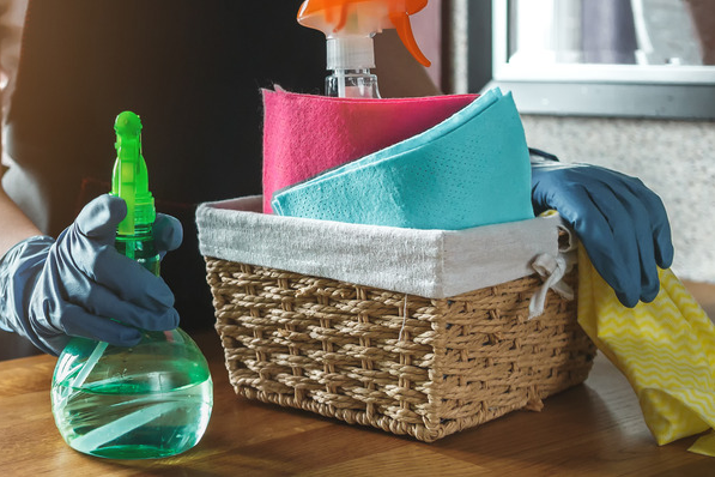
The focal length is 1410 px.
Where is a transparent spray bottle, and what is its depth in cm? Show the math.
Position in the image: (140, 373)
Edge pixels: (133, 114), (133, 457)
Size in the image = 457 - 114 = 343 px
Real size ≈ 24.3 cm
Depth = focal length · real size / size in the image = 1410 · 24.3 / 343 = 99.9 cm
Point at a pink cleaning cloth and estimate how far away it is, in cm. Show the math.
Position in the image: (337, 131)
Edge pixels: (262, 150), (476, 97)
Size in the image = √((476 - 262)² + (150 - 97)²) = 220 px
Real size ≈ 16.4 cm
Depth = focal length · real size / size in the image = 1410 · 16.4 / 220 = 105.1 cm
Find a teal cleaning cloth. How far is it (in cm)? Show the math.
Position in the image: (430, 175)
Edge pixels: (274, 211), (526, 154)
Size in the image = √((526 - 274)² + (211 - 154)²) = 258 px
Real size ≈ 18.4 cm
Depth = focal length · real size / size in the image = 1410 · 18.4 / 258 = 100.6 cm
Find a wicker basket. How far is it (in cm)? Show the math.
Position in the image: (393, 348)
Edge pixels: (217, 330), (587, 366)
Size in the image = √((587 - 217)² + (366 - 330)²) = 372 px
Real size ≈ 28.0 cm
Depth = focal length · real size / size in the image = 1410 · 28.0 / 372 = 106.1 cm
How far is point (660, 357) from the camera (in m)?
1.09
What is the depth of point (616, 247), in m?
1.08
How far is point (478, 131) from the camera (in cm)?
99.2
